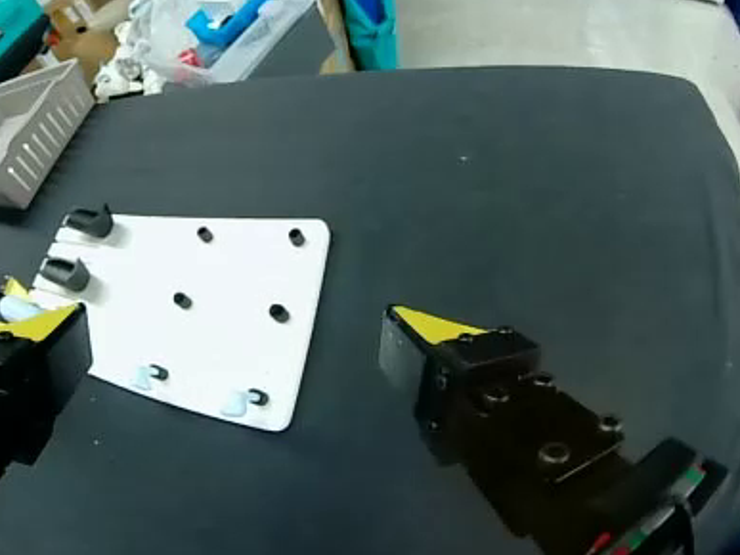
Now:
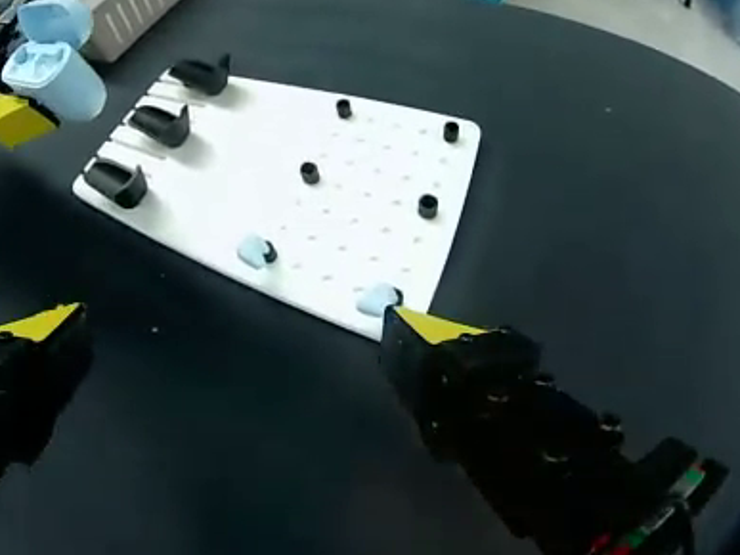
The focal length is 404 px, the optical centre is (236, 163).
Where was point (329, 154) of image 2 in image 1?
[196, 279]
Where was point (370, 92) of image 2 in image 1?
[228, 210]
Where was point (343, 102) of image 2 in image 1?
[202, 229]
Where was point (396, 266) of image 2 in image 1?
[260, 370]
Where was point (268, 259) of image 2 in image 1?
[161, 378]
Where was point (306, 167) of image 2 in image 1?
[178, 297]
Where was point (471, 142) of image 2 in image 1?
[317, 241]
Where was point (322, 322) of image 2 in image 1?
[213, 419]
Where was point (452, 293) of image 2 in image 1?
[318, 380]
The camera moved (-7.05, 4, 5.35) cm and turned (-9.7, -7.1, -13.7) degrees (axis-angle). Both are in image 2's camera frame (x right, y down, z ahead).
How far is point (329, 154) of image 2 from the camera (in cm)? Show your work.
In image 1: (196, 279)
Lens distortion: small
Corrected for the turn = (196, 279) rotated by (9.7, 7.1, 13.7) degrees = (229, 201)
Disparity in x = 229 - 329 = -100 px
Pixels from centre = 229 - 236 = -7 px
Depth = (focal length * move right - pixels from centre * move ahead) / disparity = (404 * (-7.05) - (-7) * 5.35) / (-100) = (-2848.2 - (-37.45)) / (-100) = -2810.75 / (-100) = 28.1 cm
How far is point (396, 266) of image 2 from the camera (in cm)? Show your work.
In image 1: (260, 370)
Lens distortion: too large to triangulate
Depth: about 20.9 cm
